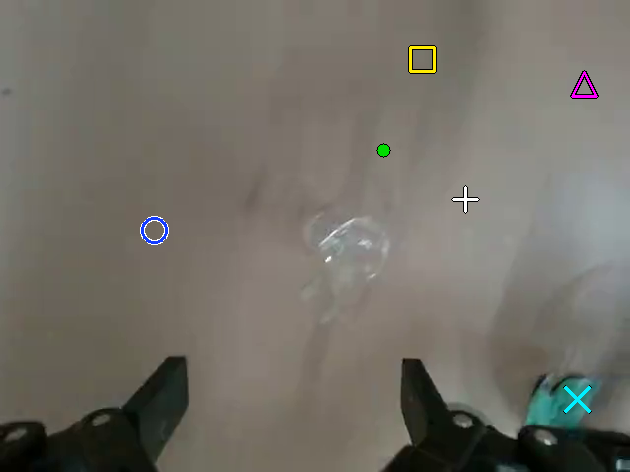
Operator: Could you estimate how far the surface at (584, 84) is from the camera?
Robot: 383mm
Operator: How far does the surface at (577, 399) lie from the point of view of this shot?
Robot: 485mm
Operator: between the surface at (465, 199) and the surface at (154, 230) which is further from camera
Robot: The surface at (465, 199)
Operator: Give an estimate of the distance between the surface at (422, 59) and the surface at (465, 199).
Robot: 134mm
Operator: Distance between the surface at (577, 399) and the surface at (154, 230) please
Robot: 540mm
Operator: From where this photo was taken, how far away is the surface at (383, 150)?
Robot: 327mm
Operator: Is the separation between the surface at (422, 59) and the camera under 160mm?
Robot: No
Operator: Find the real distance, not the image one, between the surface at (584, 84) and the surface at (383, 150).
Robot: 236mm
